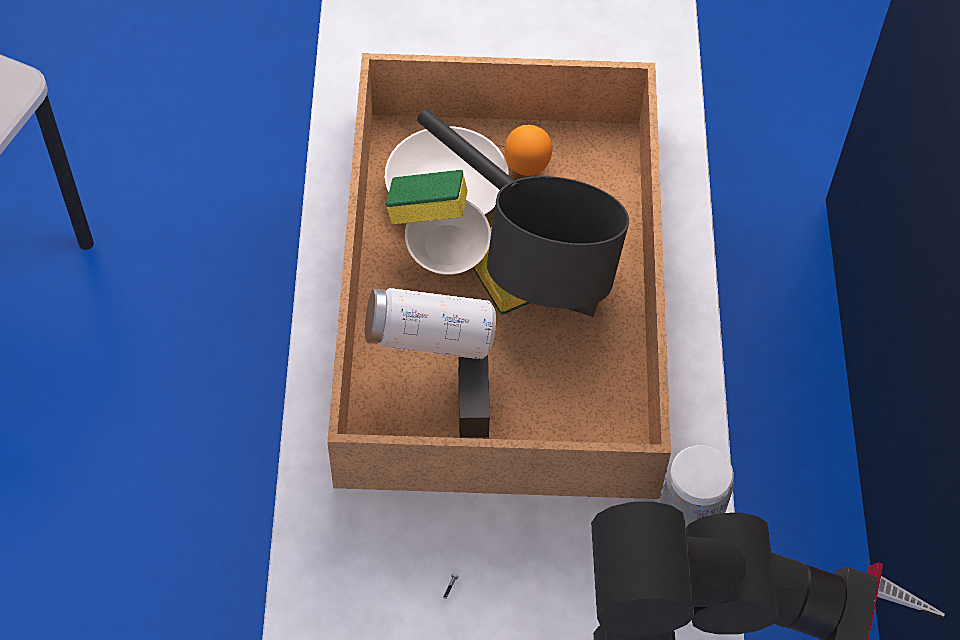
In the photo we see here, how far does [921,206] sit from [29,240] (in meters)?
1.630

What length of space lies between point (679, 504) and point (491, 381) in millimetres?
330

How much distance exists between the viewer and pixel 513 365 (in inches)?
82.16

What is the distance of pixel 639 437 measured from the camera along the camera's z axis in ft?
6.671

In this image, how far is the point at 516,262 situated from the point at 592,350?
17.4 centimetres

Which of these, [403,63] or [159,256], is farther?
[159,256]

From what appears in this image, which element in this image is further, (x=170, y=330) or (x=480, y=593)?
(x=170, y=330)

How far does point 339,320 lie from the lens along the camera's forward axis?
1.980 metres

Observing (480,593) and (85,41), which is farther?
(85,41)

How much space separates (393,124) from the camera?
7.537 feet

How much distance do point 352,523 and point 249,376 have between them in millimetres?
989

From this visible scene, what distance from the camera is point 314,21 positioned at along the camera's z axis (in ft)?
11.061

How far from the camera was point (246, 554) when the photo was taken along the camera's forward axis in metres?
2.724

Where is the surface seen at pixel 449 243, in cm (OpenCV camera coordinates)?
(-4.0, -10.1, 214.7)

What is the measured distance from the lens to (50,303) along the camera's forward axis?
2986mm

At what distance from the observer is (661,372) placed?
1.949 metres

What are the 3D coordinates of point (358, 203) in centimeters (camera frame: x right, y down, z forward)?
(-15.7, -15.1, 210.2)
